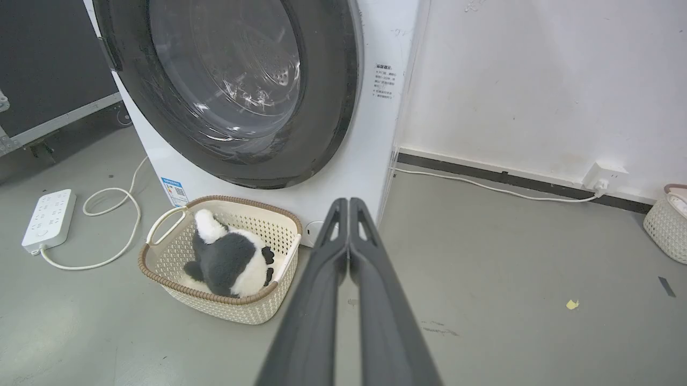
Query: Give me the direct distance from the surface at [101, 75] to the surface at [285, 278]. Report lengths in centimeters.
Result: 121.3
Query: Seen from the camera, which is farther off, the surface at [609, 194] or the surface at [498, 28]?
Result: surface at [609, 194]
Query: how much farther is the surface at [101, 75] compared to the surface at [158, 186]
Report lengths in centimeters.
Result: 14.7
